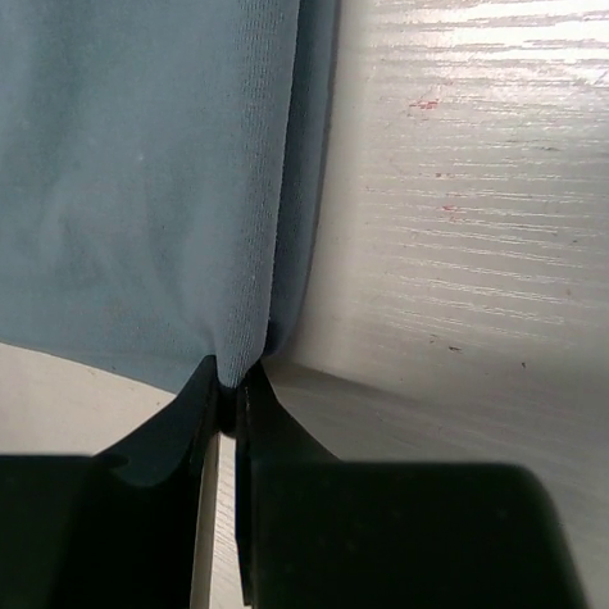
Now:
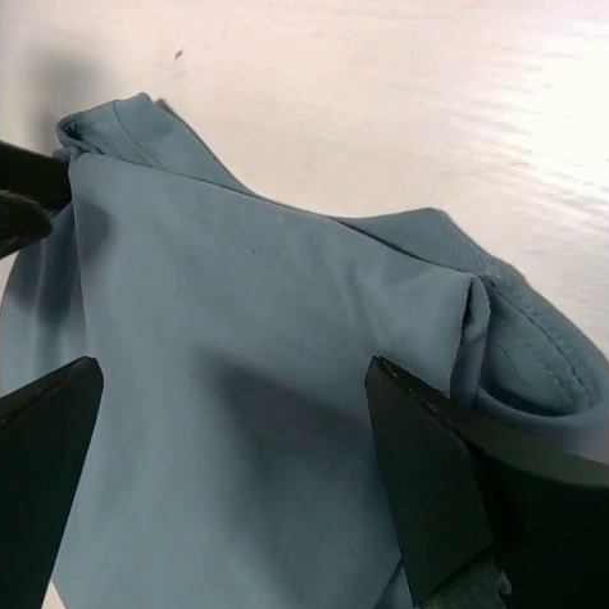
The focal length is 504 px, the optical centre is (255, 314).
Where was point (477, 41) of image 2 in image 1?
out of view
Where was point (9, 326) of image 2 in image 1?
out of view
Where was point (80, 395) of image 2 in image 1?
on the gripper
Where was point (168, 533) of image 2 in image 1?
out of view
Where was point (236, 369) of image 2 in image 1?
out of view
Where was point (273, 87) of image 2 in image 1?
out of view
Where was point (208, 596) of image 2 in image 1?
out of view
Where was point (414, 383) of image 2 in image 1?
on the gripper
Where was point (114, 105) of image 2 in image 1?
out of view
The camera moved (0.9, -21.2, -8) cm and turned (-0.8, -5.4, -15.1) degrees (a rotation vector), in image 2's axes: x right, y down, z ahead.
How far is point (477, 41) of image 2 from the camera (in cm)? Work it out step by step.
Same point in image 1: out of view, so can't triangulate
Depth ≈ 12.5 cm
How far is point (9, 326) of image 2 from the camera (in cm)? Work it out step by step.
Same point in image 1: out of view, so can't triangulate
Depth ≈ 29.0 cm
